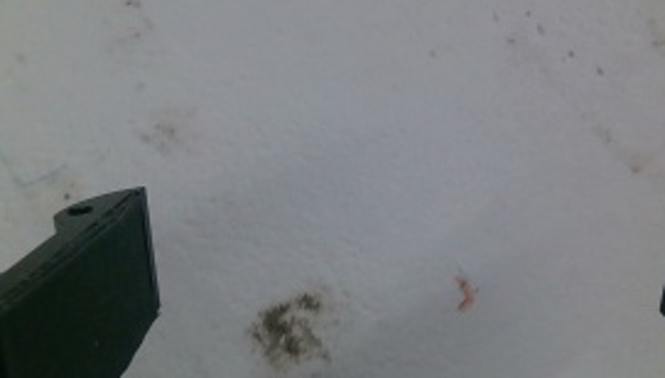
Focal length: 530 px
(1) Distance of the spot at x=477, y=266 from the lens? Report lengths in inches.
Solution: ~6.7 in
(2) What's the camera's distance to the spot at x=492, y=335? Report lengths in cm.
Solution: ~16.3 cm
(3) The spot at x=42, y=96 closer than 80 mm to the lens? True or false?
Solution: false
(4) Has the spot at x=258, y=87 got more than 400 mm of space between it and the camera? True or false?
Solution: false
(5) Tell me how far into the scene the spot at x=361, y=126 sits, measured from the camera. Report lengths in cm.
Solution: ~18.6 cm
